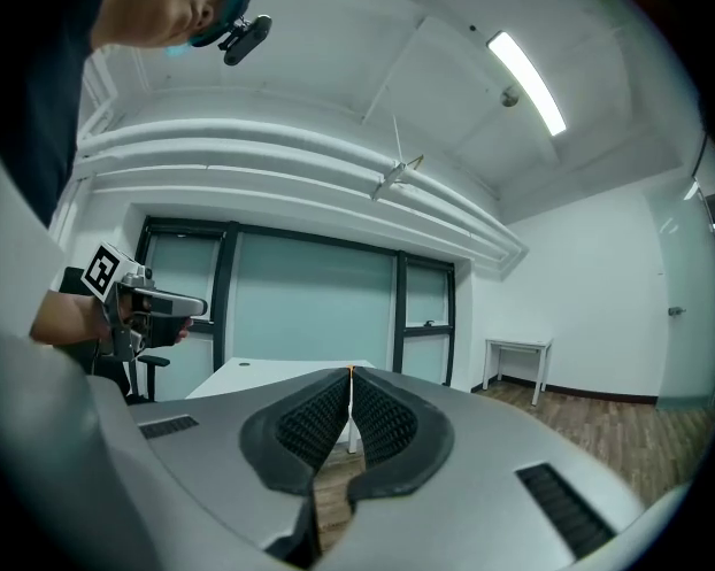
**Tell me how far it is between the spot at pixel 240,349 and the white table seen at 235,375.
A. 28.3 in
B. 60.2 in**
A

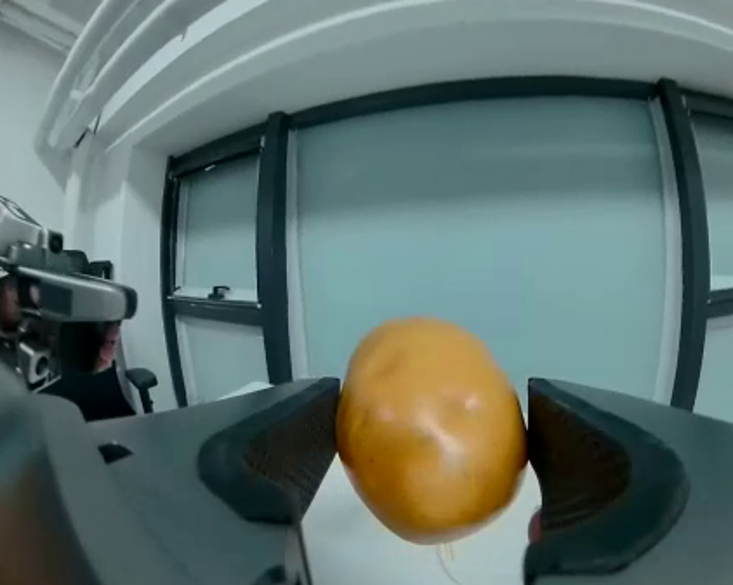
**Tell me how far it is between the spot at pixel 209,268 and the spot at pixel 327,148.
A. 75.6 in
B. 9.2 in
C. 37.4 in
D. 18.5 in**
C

